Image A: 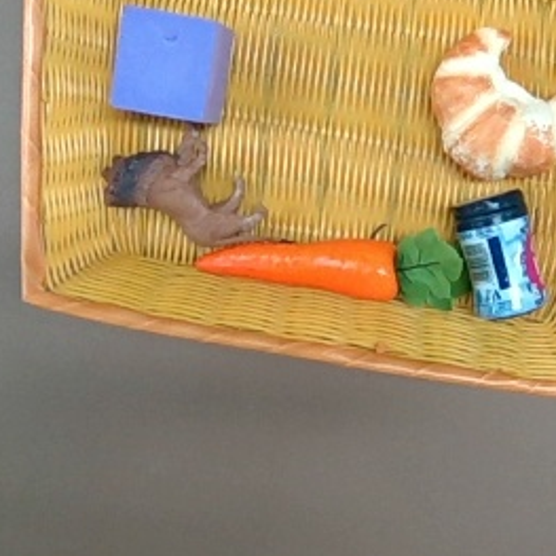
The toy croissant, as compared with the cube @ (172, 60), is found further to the right in the image.
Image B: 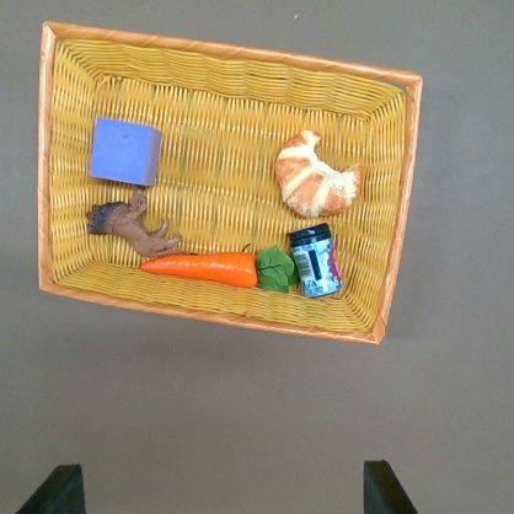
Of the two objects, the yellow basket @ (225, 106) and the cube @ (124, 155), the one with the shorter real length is the cube.
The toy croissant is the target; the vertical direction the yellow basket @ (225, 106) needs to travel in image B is down.
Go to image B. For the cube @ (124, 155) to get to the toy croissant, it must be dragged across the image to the right.
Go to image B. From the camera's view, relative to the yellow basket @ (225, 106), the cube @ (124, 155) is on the left.
